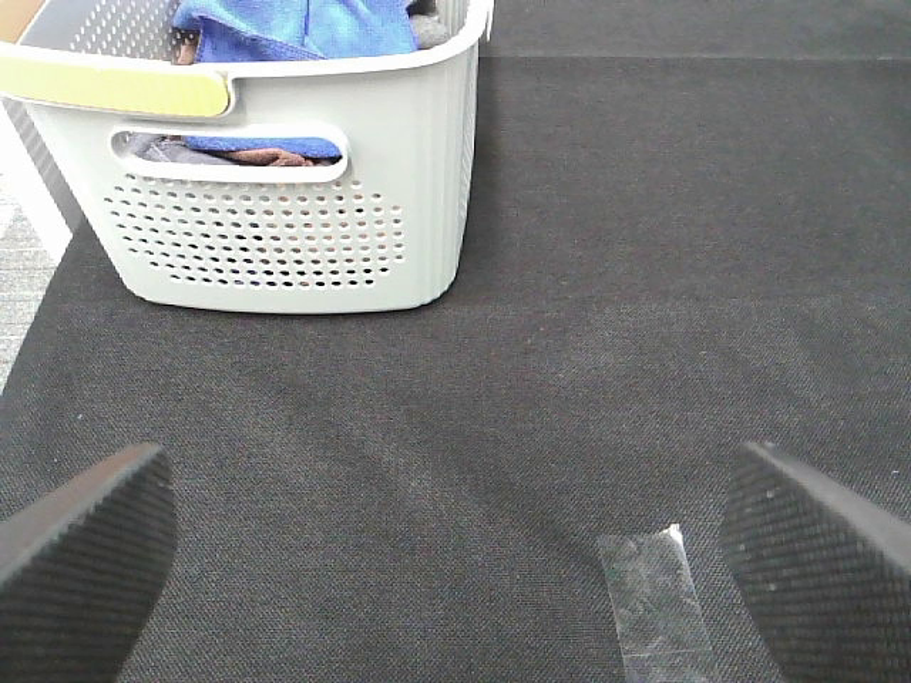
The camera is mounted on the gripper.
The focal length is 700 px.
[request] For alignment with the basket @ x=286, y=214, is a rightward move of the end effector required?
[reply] nope
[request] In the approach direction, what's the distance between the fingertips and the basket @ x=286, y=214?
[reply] 28.6 centimetres
